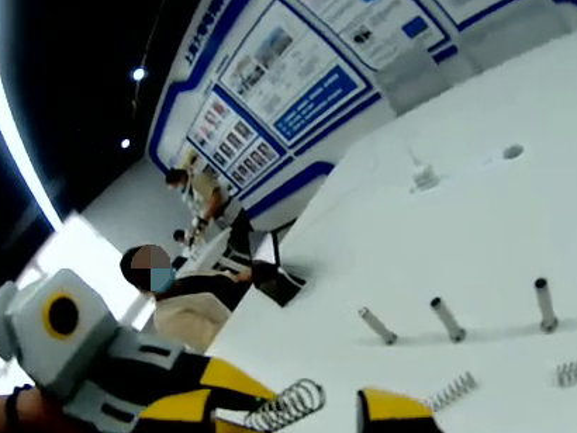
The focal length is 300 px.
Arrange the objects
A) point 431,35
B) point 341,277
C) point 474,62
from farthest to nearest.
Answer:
point 431,35 → point 474,62 → point 341,277

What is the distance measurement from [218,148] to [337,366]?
3.50m

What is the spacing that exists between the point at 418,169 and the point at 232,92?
2.71 metres

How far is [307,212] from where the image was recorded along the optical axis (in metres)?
0.94

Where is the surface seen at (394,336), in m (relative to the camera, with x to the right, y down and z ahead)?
(0.119, 0.130, 0.292)

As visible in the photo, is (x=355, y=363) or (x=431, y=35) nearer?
(x=355, y=363)

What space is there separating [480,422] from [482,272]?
0.17 meters

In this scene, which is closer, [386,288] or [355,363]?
[355,363]

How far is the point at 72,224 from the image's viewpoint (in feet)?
11.96

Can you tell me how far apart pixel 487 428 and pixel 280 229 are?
12.718 ft

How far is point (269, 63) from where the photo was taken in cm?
236.0

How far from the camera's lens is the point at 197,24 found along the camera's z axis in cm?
231.3

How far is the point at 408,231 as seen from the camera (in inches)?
17.21

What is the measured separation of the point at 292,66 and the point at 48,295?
8.316 feet

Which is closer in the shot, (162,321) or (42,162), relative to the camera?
(162,321)

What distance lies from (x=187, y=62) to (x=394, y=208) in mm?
3017

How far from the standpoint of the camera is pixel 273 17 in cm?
199.5

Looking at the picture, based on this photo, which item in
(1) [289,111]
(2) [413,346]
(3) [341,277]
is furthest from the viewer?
(1) [289,111]

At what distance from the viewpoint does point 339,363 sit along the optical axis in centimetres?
32.4

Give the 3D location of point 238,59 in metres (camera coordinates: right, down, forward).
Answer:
(-0.455, -1.476, 2.457)

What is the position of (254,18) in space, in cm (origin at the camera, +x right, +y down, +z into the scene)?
(-28.0, -167.4, 206.9)

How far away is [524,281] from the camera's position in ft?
0.69

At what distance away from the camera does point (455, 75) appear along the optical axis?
1655 mm
